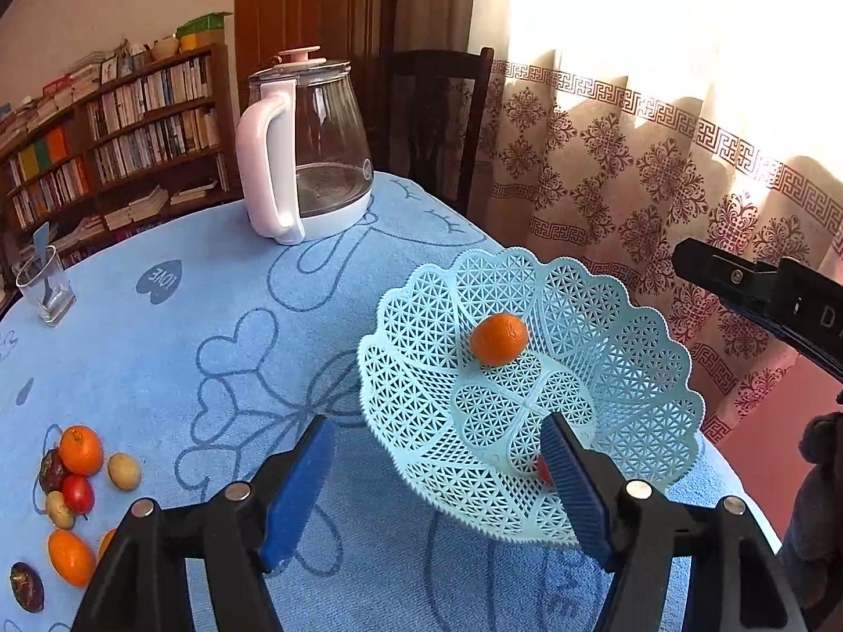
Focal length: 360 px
[request] How wide does the round orange mandarin at (498, 339) measure?
[reply] I'd put it at 4.1 cm.
[request] How far from the camera would you say the pale-blue lattice plastic basket at (645, 349) is?
[reply] Estimated at 23.2 cm.
[request] Q: distance between the round orange mandarin at (498, 339) and the pale-blue lattice plastic basket at (645, 349)?
[reply] Just about 11.3 cm.
